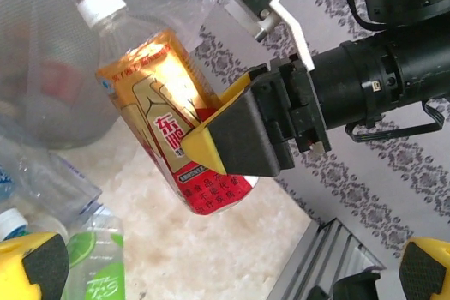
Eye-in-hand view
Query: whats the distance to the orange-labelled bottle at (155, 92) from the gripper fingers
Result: approximately 157 millimeters
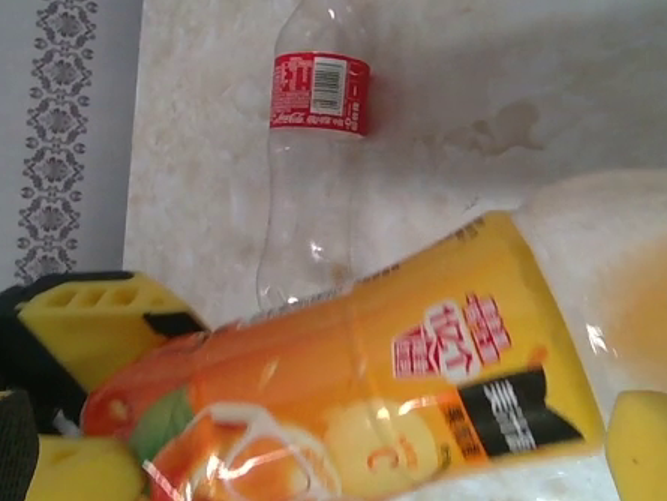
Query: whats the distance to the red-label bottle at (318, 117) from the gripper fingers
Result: approximately 267 millimeters
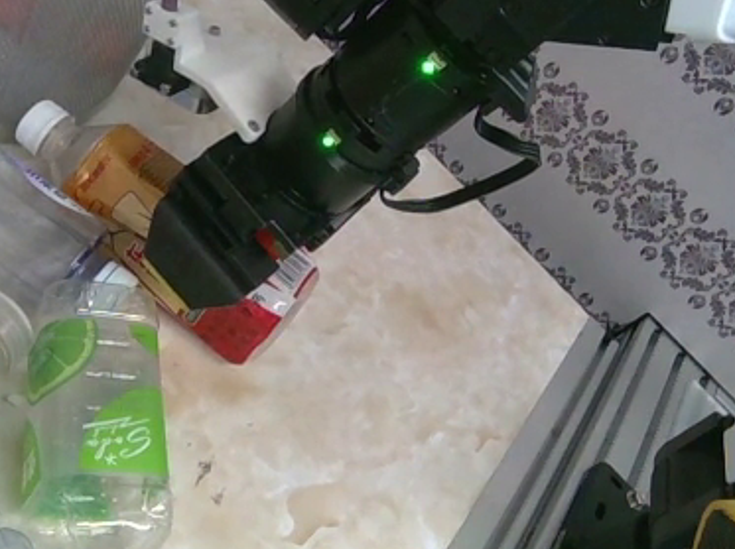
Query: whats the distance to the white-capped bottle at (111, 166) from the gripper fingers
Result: approximately 333 millimeters
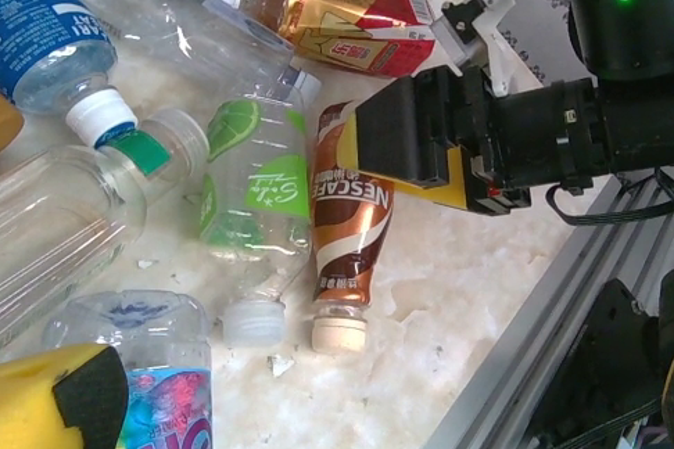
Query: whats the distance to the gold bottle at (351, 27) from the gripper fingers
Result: approximately 356 millimeters
